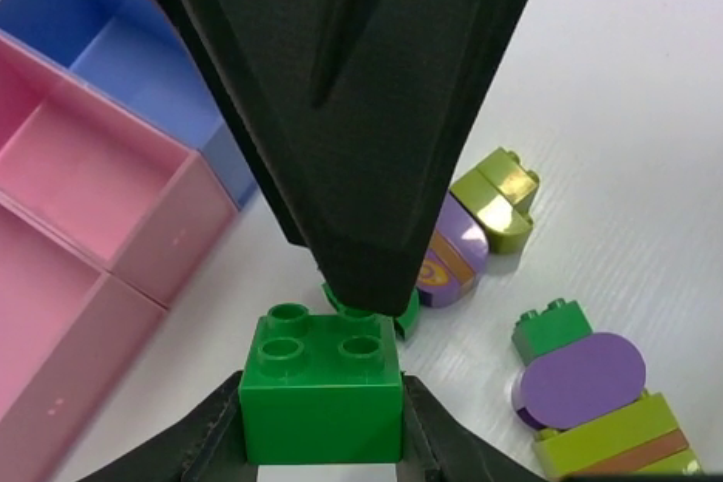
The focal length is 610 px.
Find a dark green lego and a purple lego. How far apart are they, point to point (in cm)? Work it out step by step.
Dark green lego: pixel (320, 386), depth ≈ 11.5 cm
Purple lego: pixel (587, 379), depth ≈ 29.8 cm
Gap in the image plane ≈ 12.3 cm
Depth gap = 29.8 - 11.5 = 18.3 cm
Straight-line distance = √(gap in the image plane² + depth gap²) = √(12.3² + 18.3²) = 22.0 cm
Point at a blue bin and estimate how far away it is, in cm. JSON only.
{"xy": [73, 8], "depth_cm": 38.6}
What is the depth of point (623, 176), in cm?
35.5
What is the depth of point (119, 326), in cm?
32.5
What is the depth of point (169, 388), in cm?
34.8
